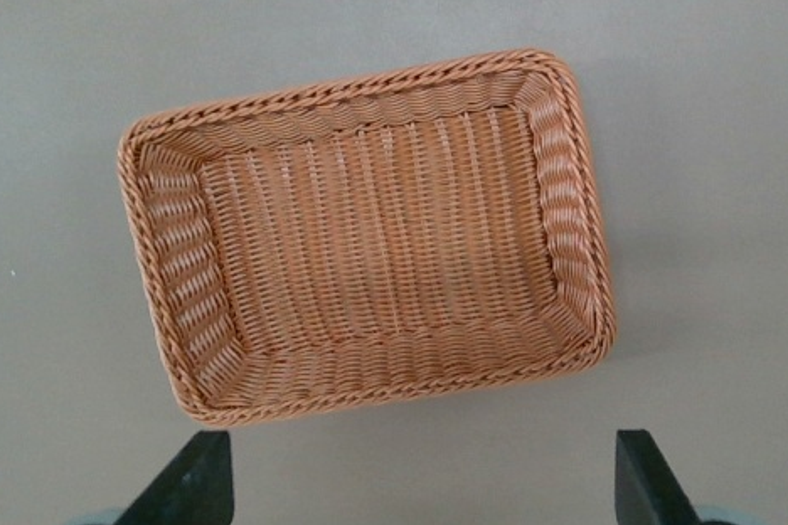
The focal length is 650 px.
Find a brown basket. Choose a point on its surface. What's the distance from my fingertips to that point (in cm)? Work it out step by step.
Where the fingertips would meet: at (425, 445), depth ≈ 16.4 cm
Brown basket: at (344, 93), depth ≈ 47.2 cm
Ahead = object depth − fingertip depth = 47.2 − 16.4 = 30.8 cm
Right of the fingertips ≈ -7.8 cm
Down from the fingertips ≈ -13.9 cm
Straight-line distance = √(ahead² + right² + down²) = √(30.8² + (-7.8)² + (-13.9)²) = 34.7 cm
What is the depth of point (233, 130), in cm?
49.9
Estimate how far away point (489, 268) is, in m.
0.547
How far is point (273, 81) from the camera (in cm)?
53.3
